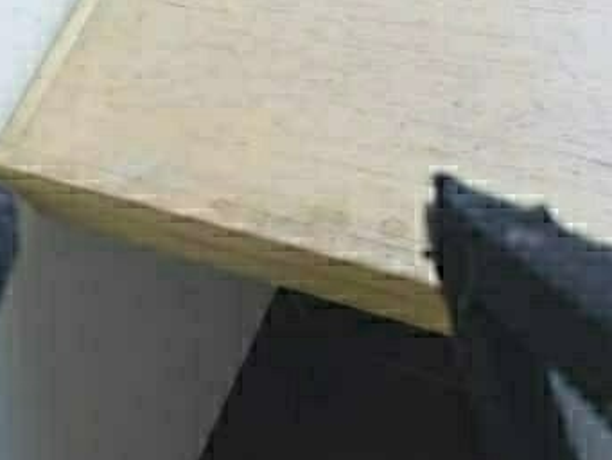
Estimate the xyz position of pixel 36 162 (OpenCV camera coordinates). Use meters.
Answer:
(-0.165, -0.041, 0.703)

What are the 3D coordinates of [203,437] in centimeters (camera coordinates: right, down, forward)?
(-10.0, 20.2, 114.8)

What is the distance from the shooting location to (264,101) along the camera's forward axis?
2.230ft

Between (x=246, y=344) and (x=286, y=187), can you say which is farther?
(x=246, y=344)

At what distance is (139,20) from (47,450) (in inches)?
14.61

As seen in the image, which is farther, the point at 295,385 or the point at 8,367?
the point at 295,385

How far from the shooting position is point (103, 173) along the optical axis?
2.248ft

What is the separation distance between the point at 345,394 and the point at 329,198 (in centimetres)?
71.0

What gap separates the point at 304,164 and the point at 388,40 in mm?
93

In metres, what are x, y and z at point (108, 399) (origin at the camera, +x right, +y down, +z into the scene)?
(-0.166, 0.142, 0.980)

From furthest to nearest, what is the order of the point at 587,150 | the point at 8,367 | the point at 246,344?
1. the point at 246,344
2. the point at 8,367
3. the point at 587,150

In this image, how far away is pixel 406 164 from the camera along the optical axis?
2.077 feet

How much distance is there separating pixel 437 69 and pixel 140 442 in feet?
1.73

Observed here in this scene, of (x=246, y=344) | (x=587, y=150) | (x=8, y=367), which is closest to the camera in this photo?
(x=587, y=150)

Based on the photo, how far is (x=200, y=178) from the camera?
2.181ft

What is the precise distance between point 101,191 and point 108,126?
0.148ft

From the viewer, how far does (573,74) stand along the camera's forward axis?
632 millimetres

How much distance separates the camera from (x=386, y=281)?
0.62 meters

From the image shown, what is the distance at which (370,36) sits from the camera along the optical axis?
68.2 centimetres

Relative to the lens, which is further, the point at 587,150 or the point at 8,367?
the point at 8,367

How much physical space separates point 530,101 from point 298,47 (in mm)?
146

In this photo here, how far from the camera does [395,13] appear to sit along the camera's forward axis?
0.69 m

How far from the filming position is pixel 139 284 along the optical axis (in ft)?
3.19
